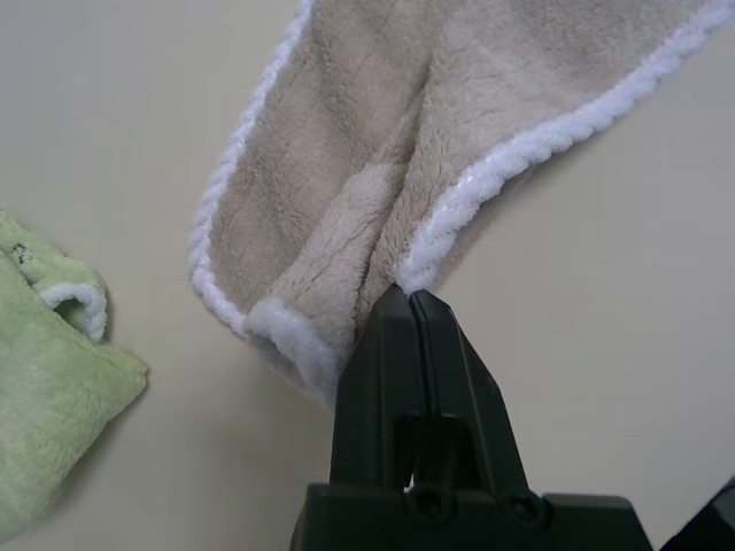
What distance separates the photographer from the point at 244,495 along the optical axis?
0.21m

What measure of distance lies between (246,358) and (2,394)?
3.78 inches

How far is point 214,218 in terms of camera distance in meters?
0.19

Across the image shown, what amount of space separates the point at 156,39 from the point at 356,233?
0.13m

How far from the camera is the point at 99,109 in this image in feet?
0.67

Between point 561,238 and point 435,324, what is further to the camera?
point 561,238

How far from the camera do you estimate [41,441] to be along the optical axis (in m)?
0.18

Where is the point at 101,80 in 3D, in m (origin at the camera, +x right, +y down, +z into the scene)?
(-0.119, -0.088, 0.201)

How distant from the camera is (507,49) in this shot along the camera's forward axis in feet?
0.46

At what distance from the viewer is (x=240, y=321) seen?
0.19 meters

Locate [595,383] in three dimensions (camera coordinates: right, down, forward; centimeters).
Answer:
(8.5, 3.9, 16.7)

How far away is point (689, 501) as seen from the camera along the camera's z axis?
0.537 feet

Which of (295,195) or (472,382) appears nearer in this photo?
(472,382)

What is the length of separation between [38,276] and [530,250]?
0.662ft

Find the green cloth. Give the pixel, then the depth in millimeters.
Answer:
(46, 367), 177 millimeters

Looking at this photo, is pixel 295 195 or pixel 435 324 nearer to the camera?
pixel 435 324

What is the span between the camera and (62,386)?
17.8 cm

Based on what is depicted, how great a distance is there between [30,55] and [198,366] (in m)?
0.17
